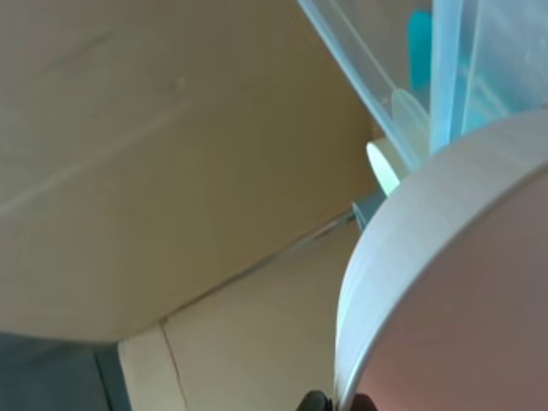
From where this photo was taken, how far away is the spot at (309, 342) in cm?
I'd estimate 107.0cm.

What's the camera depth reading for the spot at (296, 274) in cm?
I'd estimate 111.8cm.

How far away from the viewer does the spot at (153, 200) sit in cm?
Roughly 79.4cm.

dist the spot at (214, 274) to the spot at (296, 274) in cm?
17.5cm

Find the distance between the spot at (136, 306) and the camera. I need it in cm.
About 103.6cm from the camera.

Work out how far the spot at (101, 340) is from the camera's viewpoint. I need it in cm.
Around 109.3cm.

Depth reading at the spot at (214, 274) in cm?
Around 108.8cm.

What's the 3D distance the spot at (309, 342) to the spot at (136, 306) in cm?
That's roughly 35.8cm.

